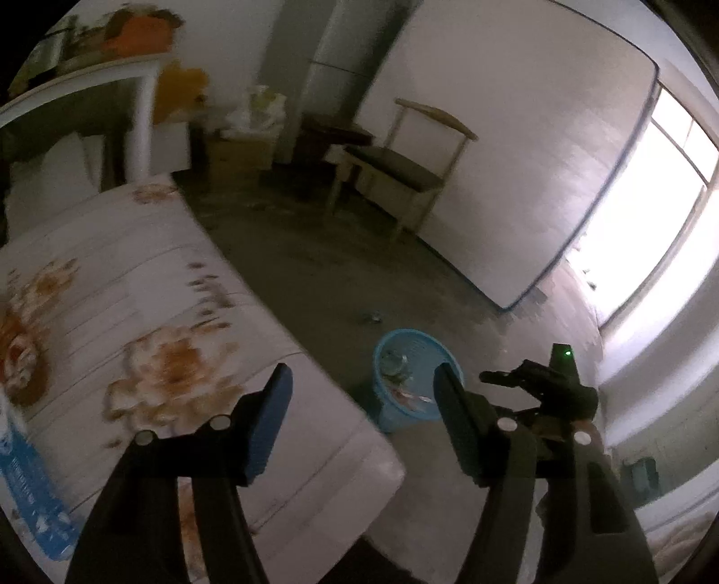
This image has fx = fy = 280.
How far off is point [272, 121] from whoever took this picture?
=> 1282 millimeters
Report the depth value at point [432, 222].
=> 1367 millimeters
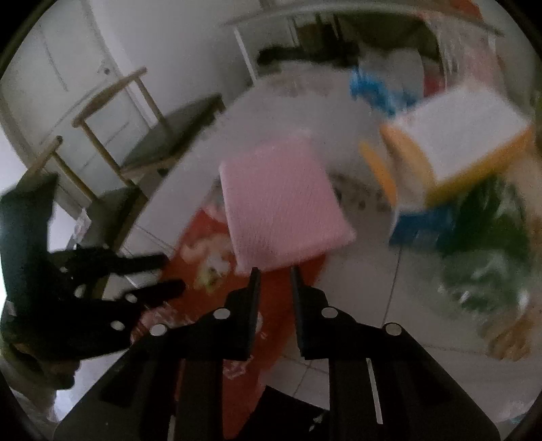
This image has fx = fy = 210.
How far off is point [295, 134] from whoever took this picture?
=> 267 millimeters
Report the depth value at point [398, 161].
=> 115 millimeters
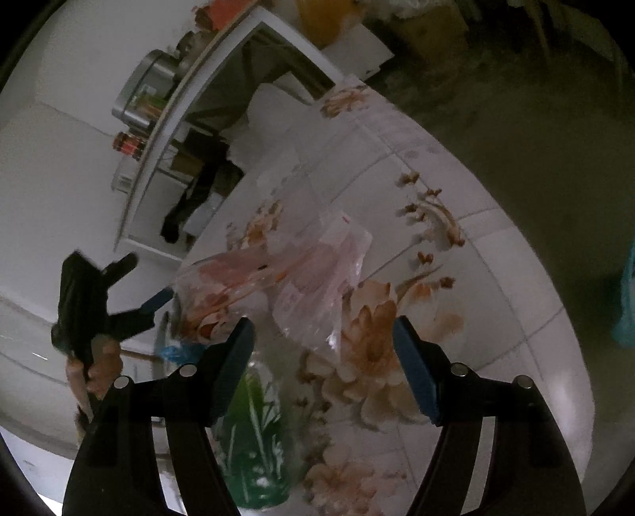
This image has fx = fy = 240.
How far off is point [155, 262] from whoever took this picture?
=> 1522 millimeters
Report the depth value at point [459, 324].
=> 131 millimeters
